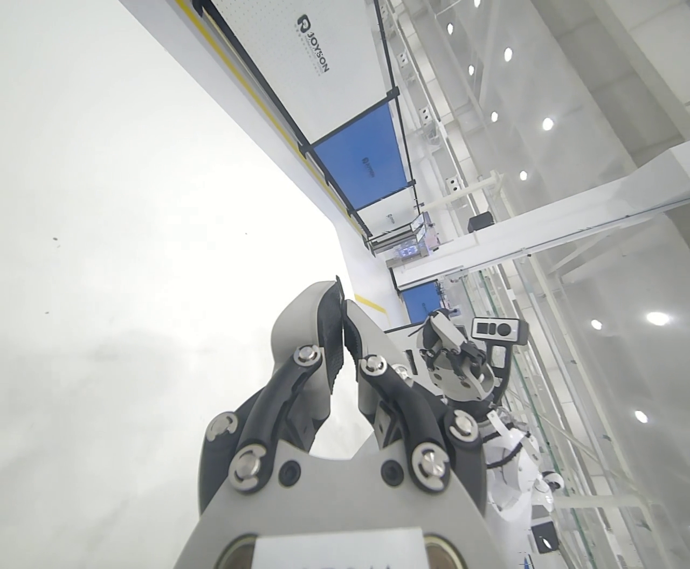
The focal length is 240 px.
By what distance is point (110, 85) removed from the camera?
0.675 feet

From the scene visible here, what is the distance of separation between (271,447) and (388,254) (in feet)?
12.584

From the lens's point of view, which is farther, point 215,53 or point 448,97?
point 448,97

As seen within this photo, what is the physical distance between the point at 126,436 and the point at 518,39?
4.790 metres

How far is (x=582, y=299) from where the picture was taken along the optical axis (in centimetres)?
331.4

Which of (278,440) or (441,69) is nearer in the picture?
(278,440)

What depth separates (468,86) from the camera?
388.5 centimetres

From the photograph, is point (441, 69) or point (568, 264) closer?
point (568, 264)

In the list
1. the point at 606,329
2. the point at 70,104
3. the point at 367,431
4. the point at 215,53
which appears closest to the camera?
the point at 70,104

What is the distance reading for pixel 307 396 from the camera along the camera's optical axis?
0.087 m

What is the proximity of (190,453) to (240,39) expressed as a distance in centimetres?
189.1

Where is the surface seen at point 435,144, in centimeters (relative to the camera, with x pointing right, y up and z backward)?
(169.4, 235.8, -399.5)

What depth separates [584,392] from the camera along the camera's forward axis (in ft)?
11.657

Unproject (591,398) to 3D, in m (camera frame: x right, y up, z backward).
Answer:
(3.671, -1.609, -3.413)

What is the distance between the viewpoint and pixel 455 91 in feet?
13.223

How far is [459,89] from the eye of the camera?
4.015m

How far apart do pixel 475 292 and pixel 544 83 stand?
9.438 ft

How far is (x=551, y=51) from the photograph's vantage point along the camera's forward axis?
8.638ft

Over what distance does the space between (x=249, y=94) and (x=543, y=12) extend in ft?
11.322

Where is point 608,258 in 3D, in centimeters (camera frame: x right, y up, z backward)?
(319.4, 31.1, -278.5)

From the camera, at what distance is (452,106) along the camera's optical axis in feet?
13.322

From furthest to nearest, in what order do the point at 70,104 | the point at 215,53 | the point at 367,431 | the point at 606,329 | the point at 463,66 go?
the point at 463,66, the point at 606,329, the point at 215,53, the point at 367,431, the point at 70,104

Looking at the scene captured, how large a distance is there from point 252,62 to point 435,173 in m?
3.446
